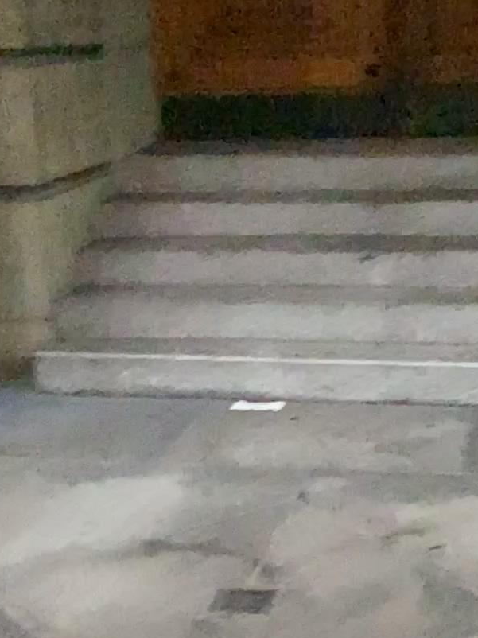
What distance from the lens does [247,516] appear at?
3.69 m

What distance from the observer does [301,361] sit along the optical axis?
490cm

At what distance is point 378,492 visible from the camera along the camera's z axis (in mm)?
3823

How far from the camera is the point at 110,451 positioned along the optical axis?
14.1 feet

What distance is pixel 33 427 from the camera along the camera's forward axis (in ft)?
15.0

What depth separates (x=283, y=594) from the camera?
3166 millimetres
